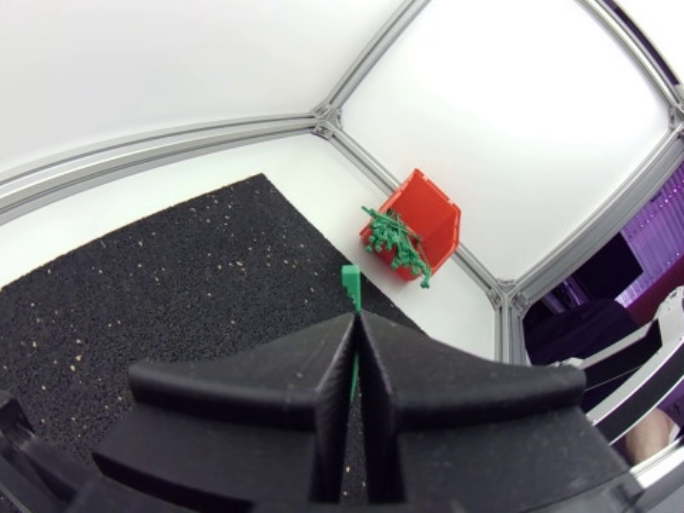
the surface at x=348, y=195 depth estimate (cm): 69
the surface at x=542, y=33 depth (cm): 52
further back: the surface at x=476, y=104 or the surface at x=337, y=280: surface at x=476, y=104
